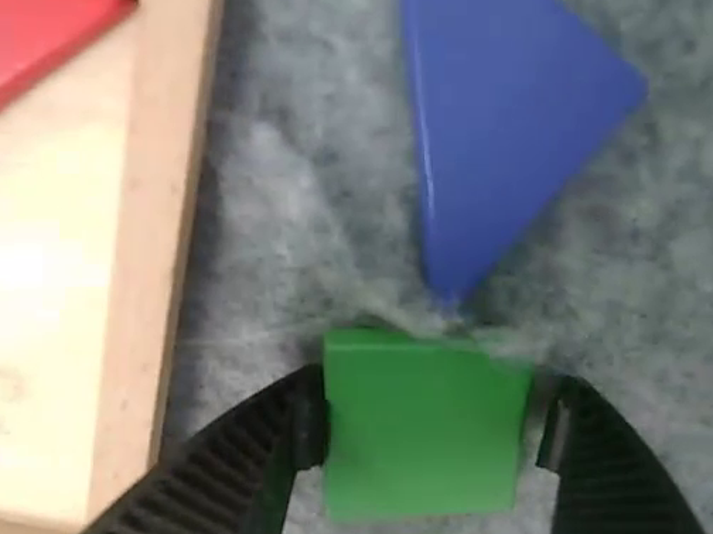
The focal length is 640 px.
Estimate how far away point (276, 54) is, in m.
0.102
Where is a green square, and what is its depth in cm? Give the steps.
Pixel: (425, 413)
Endpoints: (330, 425), (522, 425)
Apparent span = 522 - 330 = 192 px
Real span ≈ 3.7 cm
Depth = focal length × real span / apparent span = 640 × 3.7 / 192 = 12.3 cm
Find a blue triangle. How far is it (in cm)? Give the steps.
Pixel: (521, 92)
Endpoints: (414, 127), (634, 107)
Apparent span = √((634 - 414)² + (127 - 107)²) = 221 px
Real span ≈ 3.4 cm
Depth = focal length × real span / apparent span = 640 × 3.4 / 221 = 9.8 cm
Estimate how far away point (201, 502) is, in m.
0.090
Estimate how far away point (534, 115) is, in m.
0.101
